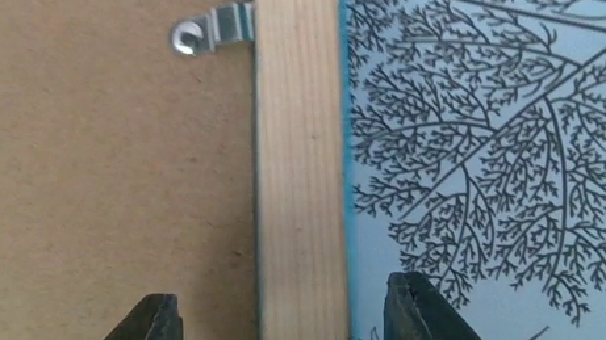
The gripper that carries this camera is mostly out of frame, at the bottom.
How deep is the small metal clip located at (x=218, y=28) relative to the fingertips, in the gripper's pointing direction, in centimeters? 4.2 centimeters
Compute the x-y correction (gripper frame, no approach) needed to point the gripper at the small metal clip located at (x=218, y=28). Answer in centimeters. left: 0.9 centimeters, then up: 4.0 centimeters
